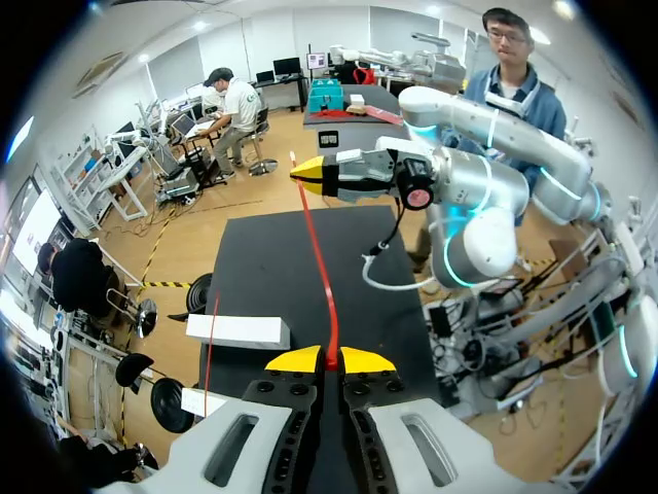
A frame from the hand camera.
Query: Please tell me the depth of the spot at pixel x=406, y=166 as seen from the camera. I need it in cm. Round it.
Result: 26 cm
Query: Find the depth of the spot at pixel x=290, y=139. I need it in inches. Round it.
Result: 113 in
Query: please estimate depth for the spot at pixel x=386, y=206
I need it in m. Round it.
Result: 0.86 m
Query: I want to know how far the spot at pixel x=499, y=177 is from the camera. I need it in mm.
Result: 249 mm
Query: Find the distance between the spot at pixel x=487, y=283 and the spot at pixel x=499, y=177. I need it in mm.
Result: 1165 mm
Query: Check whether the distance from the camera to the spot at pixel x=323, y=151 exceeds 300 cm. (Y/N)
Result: N
